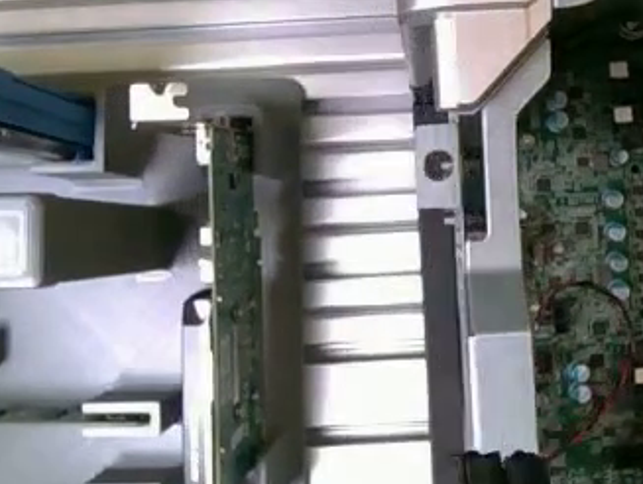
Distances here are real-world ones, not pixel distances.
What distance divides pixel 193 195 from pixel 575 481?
0.223m

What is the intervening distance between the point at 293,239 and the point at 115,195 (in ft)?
0.293

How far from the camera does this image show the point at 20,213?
0.248 metres

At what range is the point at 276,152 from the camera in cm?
36.5

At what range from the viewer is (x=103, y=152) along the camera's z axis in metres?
0.352

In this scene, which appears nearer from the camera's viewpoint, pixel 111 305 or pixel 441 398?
pixel 441 398

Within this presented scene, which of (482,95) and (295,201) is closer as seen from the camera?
(482,95)

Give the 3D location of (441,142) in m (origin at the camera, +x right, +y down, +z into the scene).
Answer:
(0.035, -0.029, 0.220)

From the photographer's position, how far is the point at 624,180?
34.1 centimetres

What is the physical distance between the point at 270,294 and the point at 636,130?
0.189 m

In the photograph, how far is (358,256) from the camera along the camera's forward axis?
1.249 feet

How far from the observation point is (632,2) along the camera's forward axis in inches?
11.01

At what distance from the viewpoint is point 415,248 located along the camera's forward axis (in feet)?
1.231

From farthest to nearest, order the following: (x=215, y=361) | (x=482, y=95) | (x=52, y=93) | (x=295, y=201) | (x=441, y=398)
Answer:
(x=295, y=201), (x=441, y=398), (x=52, y=93), (x=215, y=361), (x=482, y=95)

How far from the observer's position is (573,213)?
34.5cm

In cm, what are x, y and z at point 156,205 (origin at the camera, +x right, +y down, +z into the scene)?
(-7.8, -1.8, 38.8)

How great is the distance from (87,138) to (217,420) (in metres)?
0.138

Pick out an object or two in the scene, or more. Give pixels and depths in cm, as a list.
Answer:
- blue handle (8, 101): 29.3 cm
- gpu (231, 317): 31.9 cm
